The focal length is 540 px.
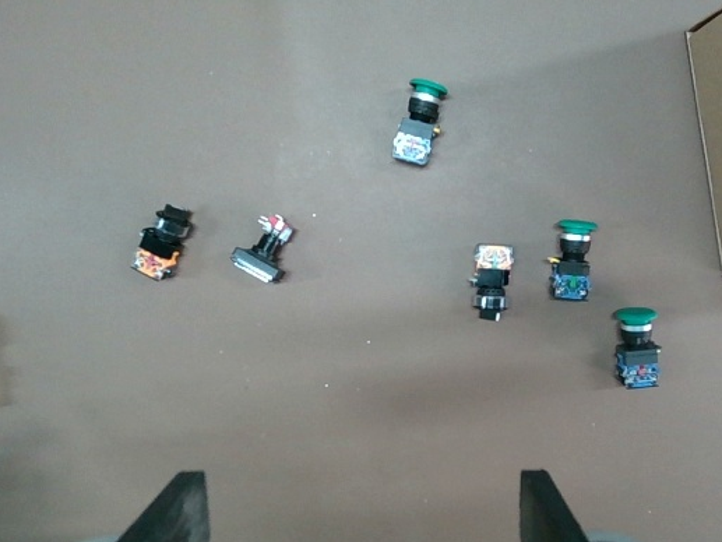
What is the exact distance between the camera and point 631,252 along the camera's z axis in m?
0.53

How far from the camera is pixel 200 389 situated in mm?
602

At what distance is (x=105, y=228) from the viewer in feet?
1.96

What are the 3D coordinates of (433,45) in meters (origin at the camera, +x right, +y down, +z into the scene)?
(0.072, -0.222, 0.536)

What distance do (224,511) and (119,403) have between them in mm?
171

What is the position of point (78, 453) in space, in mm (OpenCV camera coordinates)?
(-322, 209, 628)

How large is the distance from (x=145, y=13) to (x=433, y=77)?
29.9 centimetres

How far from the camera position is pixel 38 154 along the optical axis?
1.961 feet

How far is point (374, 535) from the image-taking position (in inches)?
23.42

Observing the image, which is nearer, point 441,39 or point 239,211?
point 441,39

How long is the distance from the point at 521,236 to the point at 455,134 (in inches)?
4.82

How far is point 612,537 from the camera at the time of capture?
561 mm

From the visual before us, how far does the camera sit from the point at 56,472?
0.64 metres

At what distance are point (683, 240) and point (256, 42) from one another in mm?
475

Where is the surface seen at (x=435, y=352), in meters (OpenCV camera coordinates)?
(0.079, 0.087, 0.566)

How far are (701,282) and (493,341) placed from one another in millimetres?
219

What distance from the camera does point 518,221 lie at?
54.2 centimetres

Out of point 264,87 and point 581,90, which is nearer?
point 581,90

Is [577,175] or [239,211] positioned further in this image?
[239,211]

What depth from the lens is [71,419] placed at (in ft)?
2.05

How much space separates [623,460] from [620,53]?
41.7 cm
